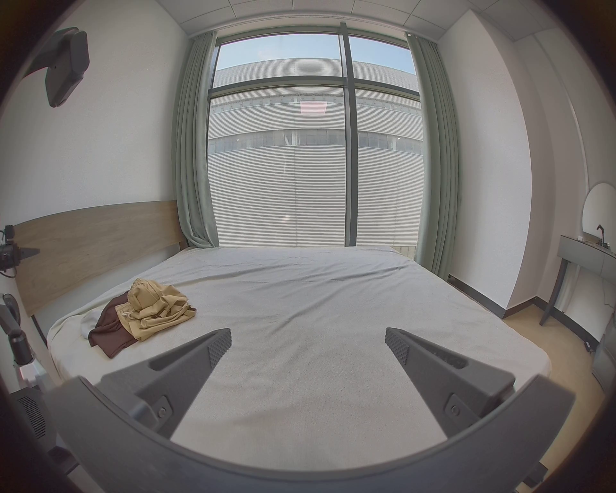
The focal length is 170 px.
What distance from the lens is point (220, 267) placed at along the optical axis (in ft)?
3.285

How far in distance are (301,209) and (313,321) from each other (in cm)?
119.0

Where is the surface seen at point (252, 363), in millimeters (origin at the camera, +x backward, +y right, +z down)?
(-369, -144, 305)

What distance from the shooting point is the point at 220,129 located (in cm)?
132.4

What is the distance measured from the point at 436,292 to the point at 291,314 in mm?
672

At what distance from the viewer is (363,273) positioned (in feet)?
2.940

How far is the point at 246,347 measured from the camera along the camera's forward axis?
41.8 cm

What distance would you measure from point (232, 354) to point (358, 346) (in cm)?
35.5

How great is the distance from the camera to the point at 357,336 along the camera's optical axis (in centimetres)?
45.2

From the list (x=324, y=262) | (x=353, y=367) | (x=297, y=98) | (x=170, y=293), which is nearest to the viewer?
(x=353, y=367)

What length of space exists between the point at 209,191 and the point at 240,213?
1.210ft

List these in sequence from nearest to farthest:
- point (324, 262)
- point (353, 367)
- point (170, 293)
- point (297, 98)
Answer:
point (353, 367) → point (170, 293) → point (324, 262) → point (297, 98)

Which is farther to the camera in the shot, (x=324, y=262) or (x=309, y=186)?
(x=309, y=186)

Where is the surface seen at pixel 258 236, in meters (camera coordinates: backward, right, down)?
(-1.598, -0.483, -0.097)

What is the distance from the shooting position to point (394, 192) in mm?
1412

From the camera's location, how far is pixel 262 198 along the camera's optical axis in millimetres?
1517

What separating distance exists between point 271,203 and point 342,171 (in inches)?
29.00

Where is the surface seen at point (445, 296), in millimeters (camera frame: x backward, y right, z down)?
(-604, 629, 225)

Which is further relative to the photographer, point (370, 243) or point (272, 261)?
point (370, 243)

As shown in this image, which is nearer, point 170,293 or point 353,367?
point 353,367

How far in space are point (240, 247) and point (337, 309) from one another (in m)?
1.309

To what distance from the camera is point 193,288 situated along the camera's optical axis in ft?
2.364

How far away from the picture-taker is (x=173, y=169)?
3.948 feet
